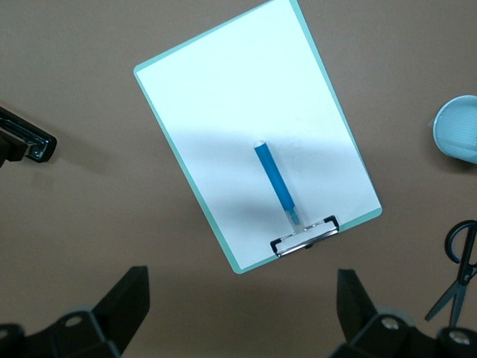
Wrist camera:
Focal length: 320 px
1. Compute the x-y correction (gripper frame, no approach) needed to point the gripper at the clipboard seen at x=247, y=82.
0.012 m left, 0.128 m up.
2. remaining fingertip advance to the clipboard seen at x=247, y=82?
Approx. 0.261 m.
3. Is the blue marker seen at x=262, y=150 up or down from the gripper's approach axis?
Up.
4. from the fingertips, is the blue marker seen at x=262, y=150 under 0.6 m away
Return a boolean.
True
